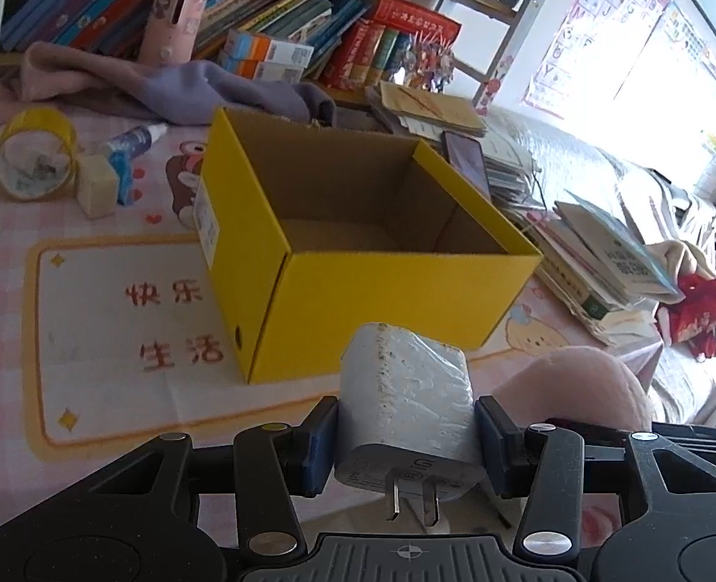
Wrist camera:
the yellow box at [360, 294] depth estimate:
30.5 cm.
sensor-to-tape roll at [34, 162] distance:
38.6 cm.
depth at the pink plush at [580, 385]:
19.3 cm.
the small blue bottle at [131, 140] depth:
46.6 cm.
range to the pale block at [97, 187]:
37.6 cm.
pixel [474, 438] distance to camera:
12.8 cm.
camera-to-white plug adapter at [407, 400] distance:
13.0 cm.
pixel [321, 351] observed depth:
33.2 cm.
